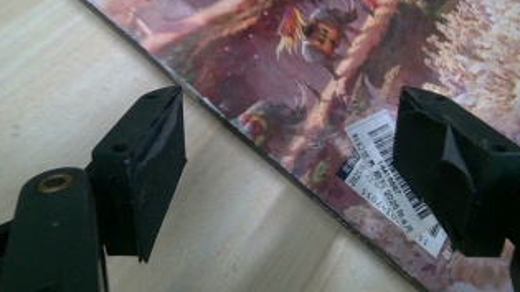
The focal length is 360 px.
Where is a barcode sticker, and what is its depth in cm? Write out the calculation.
Location: (370, 175)
Edge pixels: (355, 123), (409, 238)
Size in pixels = √((409 - 355)² + (238 - 123)²) = 127 px
Physical size ≈ 4.0 cm
Depth = focal length × physical size / size in pixels = 360 × 4.0 / 127 = 11.3 cm
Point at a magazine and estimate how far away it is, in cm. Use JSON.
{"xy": [302, 5], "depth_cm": 14.1}
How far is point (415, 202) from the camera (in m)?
0.117
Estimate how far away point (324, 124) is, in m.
0.121
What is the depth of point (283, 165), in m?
0.115
